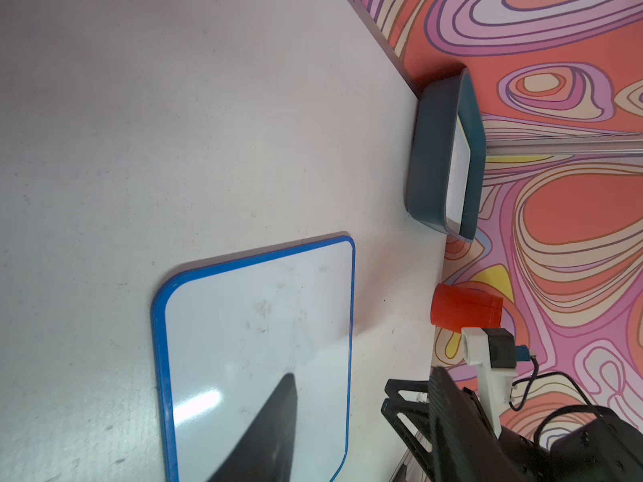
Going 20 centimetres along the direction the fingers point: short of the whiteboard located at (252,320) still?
no
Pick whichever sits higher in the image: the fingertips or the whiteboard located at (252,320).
the whiteboard located at (252,320)
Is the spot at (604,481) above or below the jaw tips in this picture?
below
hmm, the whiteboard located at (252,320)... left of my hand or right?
left
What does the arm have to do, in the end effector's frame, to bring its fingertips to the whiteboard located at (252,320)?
left 8.2 centimetres, down 6.6 centimetres and forward 10.3 centimetres
